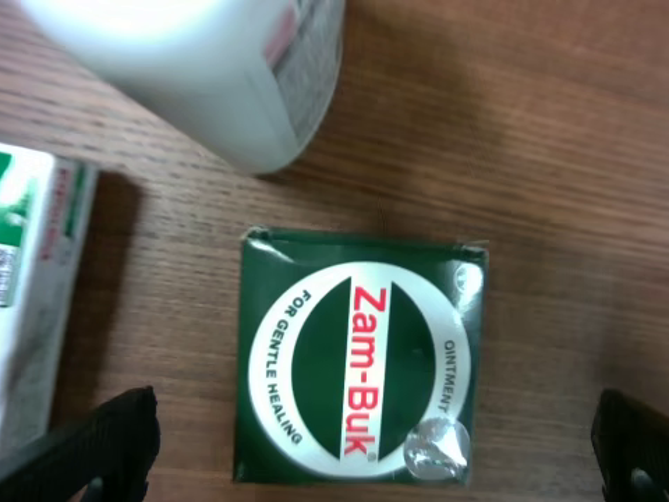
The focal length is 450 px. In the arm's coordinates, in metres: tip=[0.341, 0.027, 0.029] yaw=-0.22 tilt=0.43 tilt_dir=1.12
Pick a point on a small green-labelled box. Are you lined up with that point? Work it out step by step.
Small green-labelled box: pixel (360, 308)
Going straight down, the gripper lands at: (369, 388)
Offset right in the image ~ -0.003 m
Offset up in the image ~ 0.019 m
Image right, in the arm's axes = (cos(yaw), sin(yaw)) = (cos(-0.22), sin(-0.22)) = (0.976, -0.218)
Image up, in the arm's axes = (-sin(yaw), cos(yaw)) = (0.218, 0.976)
Move = offset right * image right + offset up * image up = -0.003 * (0.976, -0.218) + 0.019 * (0.218, 0.976) = (0.001, 0.019) m
Target = tip + move = (0.341, 0.027) + (0.001, 0.019) = (0.342, 0.046) m
Distance to move = sqrt(0.001**2 + 0.019**2) = 0.019 m
Lined up (within 0.02 m)? 0.019 < 0.02, so yes
